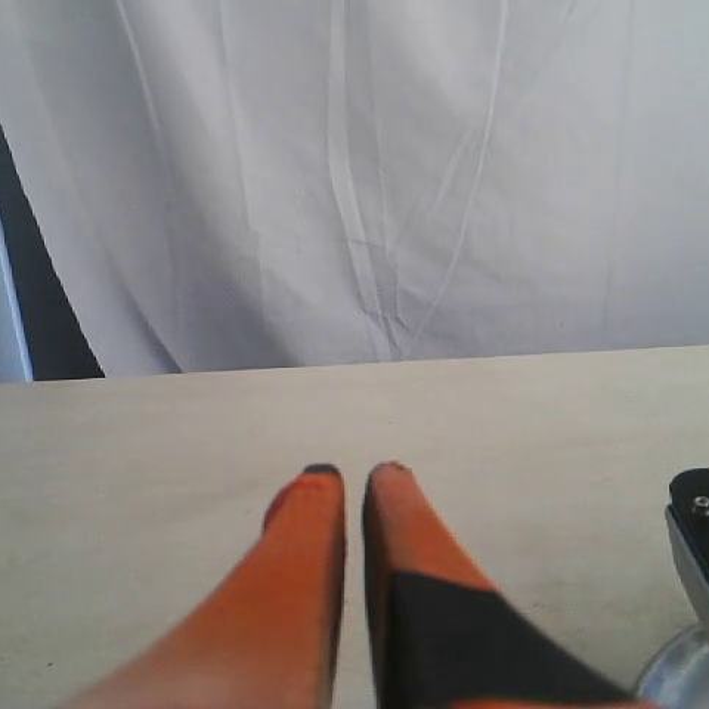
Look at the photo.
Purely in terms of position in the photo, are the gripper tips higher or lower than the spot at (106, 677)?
higher
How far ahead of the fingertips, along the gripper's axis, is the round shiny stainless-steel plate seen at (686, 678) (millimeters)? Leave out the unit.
156
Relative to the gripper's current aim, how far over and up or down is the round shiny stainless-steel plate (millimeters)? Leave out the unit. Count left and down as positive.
-152, 199
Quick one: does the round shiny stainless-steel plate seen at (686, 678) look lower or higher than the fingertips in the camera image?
lower
